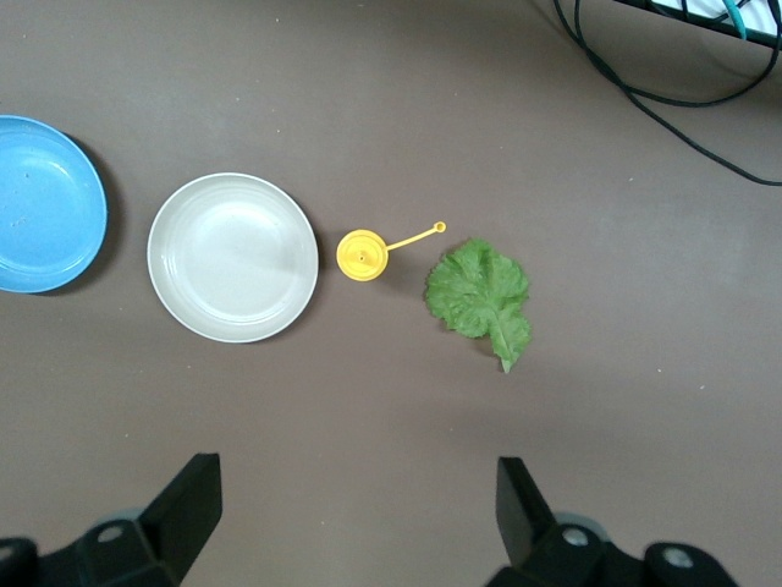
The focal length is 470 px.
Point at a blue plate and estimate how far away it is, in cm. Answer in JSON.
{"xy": [53, 198], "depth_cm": 54.9}
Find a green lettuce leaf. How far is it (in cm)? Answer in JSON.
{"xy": [477, 287], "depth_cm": 57.9}
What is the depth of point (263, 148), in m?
0.559
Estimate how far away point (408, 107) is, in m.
0.558
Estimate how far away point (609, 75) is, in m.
0.558
